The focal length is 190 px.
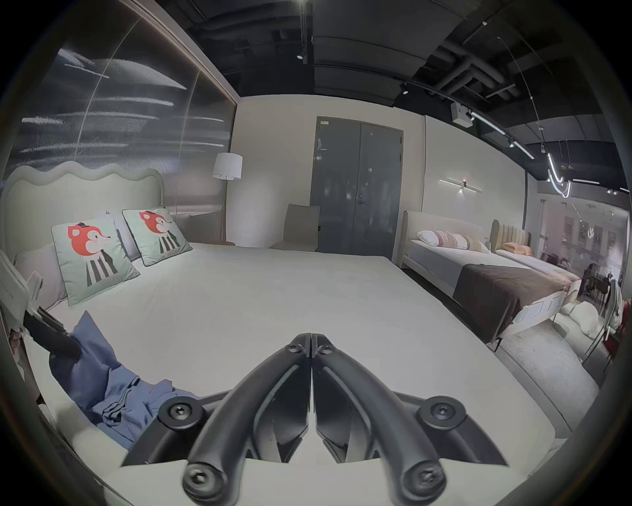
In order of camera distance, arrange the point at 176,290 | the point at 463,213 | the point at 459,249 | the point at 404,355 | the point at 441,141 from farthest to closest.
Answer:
the point at 463,213
the point at 441,141
the point at 459,249
the point at 176,290
the point at 404,355

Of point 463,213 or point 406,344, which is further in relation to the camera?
point 463,213

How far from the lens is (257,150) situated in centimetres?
256.5

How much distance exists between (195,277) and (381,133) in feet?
10.456

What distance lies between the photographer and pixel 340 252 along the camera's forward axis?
9.894ft

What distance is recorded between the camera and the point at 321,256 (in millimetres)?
1257

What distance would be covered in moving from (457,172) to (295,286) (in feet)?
12.001

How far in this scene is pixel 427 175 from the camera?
265.4cm

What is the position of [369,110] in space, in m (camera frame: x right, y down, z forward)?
(0.875, -2.360, 2.424)

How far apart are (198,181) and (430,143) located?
3680mm

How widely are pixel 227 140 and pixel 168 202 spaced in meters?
1.635

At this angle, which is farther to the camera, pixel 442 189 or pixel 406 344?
pixel 442 189

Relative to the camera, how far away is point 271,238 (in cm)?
288.2

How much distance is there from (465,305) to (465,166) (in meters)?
2.918

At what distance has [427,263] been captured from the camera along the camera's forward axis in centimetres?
214.2

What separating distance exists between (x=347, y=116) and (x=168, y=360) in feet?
11.080

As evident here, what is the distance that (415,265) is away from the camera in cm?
242.2

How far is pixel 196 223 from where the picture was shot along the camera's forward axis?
6.720 ft

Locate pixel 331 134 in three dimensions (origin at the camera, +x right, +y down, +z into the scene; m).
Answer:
(0.238, -1.863, 2.539)

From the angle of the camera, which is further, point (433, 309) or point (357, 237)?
point (357, 237)

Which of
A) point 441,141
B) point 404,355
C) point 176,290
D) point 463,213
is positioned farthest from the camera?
point 463,213

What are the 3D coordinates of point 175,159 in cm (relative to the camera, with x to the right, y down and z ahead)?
(-146.5, -98.9, 142.9)

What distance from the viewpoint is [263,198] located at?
8.969 feet
